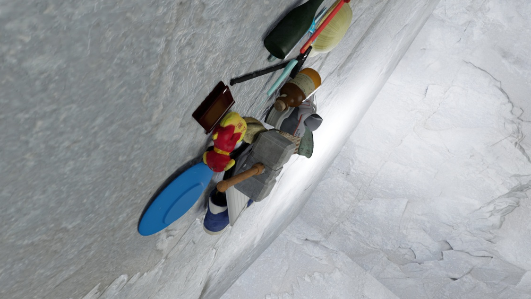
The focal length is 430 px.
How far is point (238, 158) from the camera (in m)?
1.151
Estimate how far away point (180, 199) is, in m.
0.968
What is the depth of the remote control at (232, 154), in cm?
103.3
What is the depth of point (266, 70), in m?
0.964
